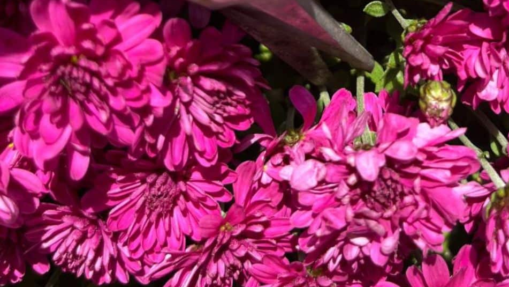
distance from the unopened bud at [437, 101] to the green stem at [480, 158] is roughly 0.03 meters
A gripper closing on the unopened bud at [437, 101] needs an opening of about 0.01 meters.
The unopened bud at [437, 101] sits 0.21 meters from the camera.
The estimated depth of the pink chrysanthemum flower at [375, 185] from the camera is 0.20 meters.
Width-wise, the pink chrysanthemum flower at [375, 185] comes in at 0.04 meters.
